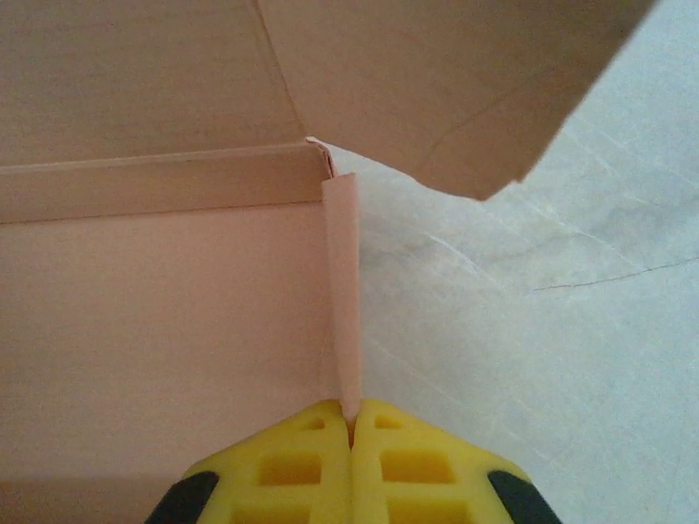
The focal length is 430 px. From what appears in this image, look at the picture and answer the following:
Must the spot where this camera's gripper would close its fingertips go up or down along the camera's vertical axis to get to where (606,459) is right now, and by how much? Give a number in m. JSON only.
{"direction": "down", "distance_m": 0.020}

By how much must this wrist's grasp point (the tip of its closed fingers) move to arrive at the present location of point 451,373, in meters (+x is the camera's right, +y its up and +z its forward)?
(0.029, 0.004, 0.029)

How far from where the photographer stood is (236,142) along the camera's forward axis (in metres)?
0.086

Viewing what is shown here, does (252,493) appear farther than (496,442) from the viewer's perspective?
No

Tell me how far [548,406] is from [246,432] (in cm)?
8.7

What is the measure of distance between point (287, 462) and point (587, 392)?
0.299 ft

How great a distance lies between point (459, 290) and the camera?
12.1cm

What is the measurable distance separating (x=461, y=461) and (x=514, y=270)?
67 millimetres

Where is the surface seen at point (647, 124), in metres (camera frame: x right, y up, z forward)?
(0.082, 0.038, 0.115)

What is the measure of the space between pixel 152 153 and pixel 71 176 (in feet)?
0.087

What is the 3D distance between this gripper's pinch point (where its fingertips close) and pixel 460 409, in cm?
4.4

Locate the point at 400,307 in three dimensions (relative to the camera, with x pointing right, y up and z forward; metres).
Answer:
(0.016, -0.012, 0.122)

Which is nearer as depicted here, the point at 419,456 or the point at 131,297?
the point at 419,456

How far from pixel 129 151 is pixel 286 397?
0.250 feet

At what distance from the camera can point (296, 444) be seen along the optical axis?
7.2cm

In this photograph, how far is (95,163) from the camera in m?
0.094

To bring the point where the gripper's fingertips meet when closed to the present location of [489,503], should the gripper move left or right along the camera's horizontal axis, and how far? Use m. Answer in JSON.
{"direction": "right", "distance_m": 0.018}

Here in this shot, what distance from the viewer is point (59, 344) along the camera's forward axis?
130mm

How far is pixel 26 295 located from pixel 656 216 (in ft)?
0.607

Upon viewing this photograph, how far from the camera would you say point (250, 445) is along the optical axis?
0.235ft

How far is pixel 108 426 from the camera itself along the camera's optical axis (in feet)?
0.422

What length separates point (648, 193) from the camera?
116 millimetres

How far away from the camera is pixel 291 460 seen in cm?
7.1

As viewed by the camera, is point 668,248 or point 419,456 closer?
point 419,456

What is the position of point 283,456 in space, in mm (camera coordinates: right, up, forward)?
(-10, -32, 71)
